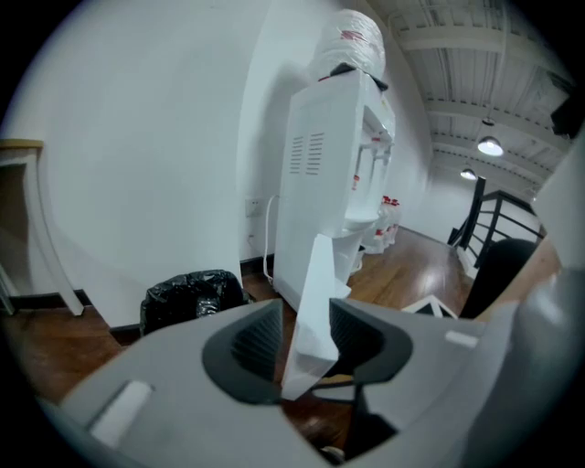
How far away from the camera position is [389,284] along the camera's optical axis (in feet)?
2.482

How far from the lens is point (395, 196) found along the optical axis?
1656 millimetres

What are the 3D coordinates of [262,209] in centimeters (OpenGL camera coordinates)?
(-16.1, 10.9, -64.4)

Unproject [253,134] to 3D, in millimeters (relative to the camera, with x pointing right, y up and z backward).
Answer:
(-177, 406, -486)

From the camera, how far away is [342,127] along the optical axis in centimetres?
26.5

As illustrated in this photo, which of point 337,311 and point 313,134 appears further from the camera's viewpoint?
point 313,134

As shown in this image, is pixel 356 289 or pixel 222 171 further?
pixel 356 289

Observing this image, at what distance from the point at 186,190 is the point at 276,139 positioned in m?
0.470

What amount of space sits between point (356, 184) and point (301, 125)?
248 mm

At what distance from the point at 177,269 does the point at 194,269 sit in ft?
0.138

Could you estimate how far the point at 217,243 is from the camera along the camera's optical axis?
32.8cm

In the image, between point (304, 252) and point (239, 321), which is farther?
point (304, 252)

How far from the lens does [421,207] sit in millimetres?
2560

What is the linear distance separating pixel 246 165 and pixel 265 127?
19.0cm

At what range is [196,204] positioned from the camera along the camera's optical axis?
267mm

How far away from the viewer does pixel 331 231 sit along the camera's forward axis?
0.342 meters

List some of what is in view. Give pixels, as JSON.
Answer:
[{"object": "door", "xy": [315, 302]}]

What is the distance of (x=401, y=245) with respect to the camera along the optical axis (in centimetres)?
140.4
